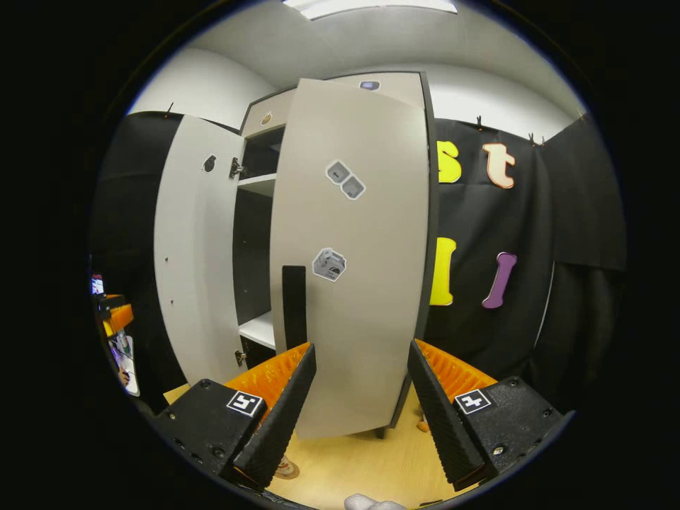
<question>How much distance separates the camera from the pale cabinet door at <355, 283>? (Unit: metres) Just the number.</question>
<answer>0.343</answer>
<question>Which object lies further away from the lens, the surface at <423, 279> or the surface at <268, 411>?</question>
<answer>surface at <423, 279></answer>
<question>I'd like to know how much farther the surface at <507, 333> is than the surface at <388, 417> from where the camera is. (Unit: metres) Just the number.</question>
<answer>0.364</answer>
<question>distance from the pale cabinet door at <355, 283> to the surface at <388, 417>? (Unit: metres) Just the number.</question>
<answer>0.435</answer>
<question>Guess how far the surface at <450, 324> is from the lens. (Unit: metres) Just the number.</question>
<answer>0.842</answer>
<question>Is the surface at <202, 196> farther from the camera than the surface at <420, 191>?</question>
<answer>Yes</answer>
